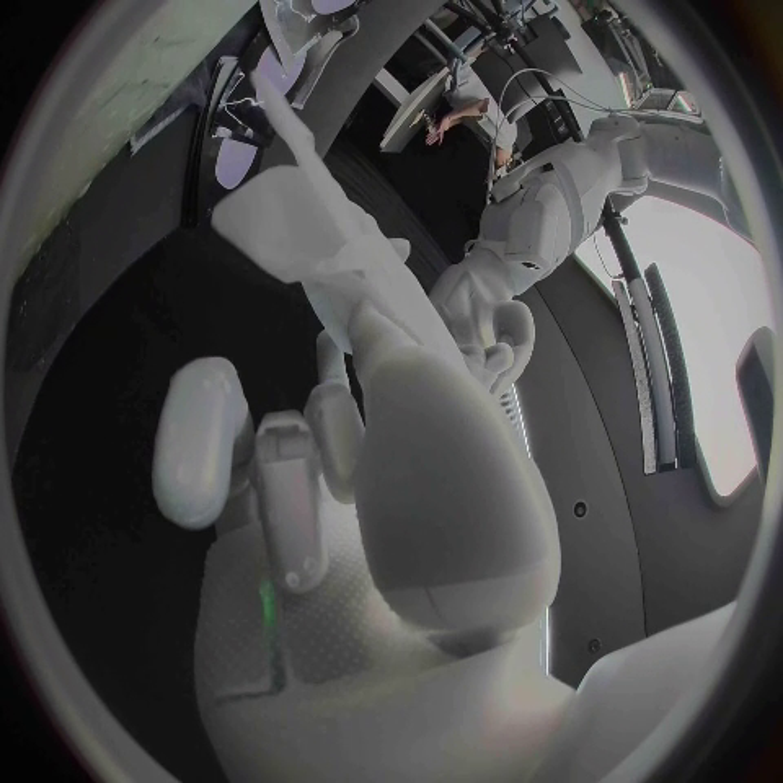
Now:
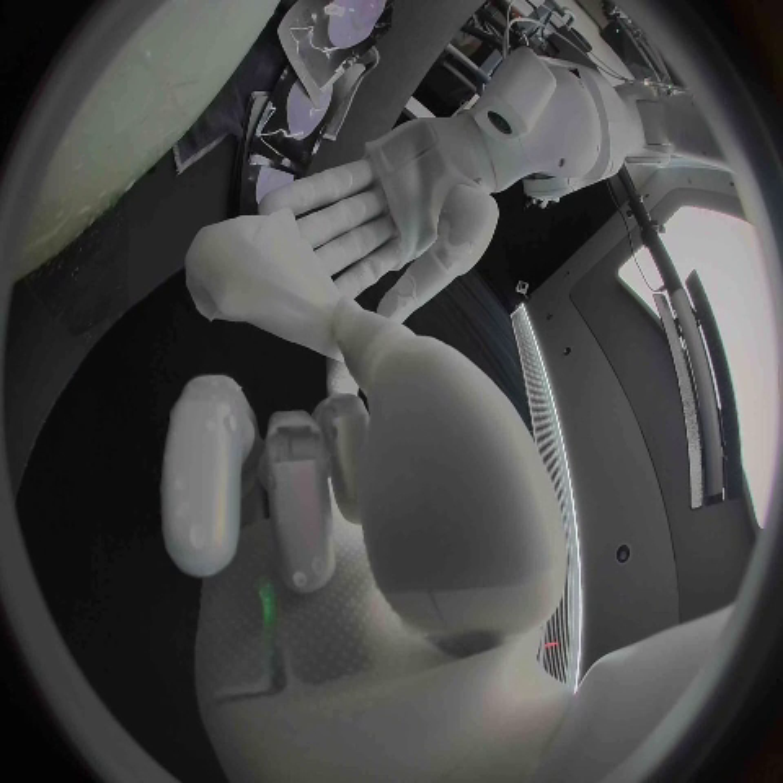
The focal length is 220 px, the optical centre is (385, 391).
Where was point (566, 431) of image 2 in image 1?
[521, 394]
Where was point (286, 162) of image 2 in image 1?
[249, 133]
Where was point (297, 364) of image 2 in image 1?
[258, 346]
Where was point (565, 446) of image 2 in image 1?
[520, 408]
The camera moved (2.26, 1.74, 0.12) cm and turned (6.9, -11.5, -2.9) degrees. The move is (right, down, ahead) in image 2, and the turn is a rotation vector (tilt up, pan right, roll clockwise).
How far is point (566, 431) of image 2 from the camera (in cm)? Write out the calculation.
Same point in image 1: (521, 394)
Lens distortion: too large to triangulate
Depth ≈ 128.5 cm
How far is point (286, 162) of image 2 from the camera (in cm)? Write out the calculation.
Same point in image 1: (249, 133)
Lens distortion: too large to triangulate
Depth ≈ 21.5 cm
